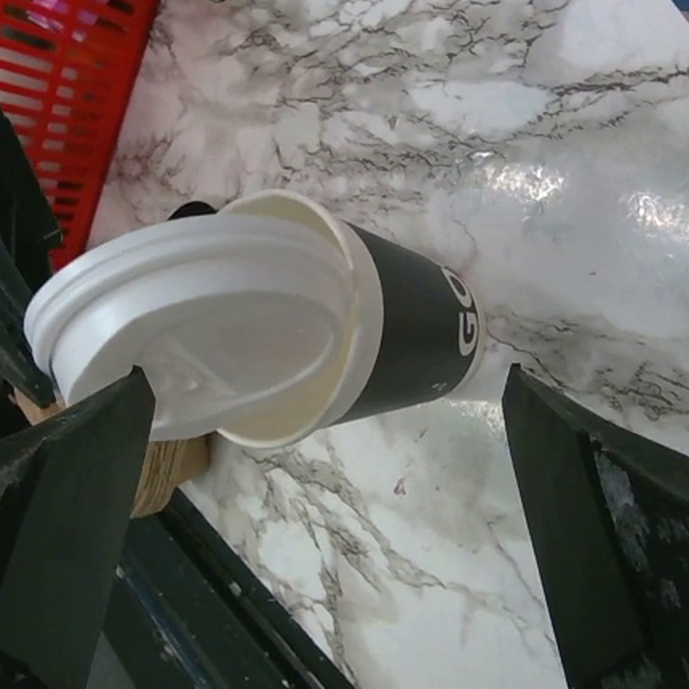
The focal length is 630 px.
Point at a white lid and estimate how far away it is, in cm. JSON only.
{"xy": [227, 304], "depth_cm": 14.8}
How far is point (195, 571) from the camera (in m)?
0.424
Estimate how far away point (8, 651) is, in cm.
8.8
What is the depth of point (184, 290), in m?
0.144
